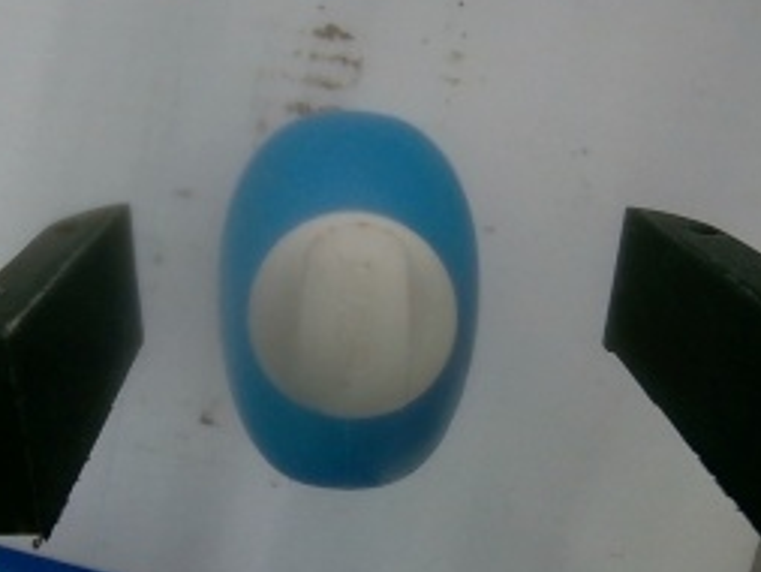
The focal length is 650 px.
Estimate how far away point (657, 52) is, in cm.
27.7
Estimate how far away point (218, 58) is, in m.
0.283
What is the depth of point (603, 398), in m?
0.288
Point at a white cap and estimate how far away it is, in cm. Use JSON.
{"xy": [353, 299], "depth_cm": 9.4}
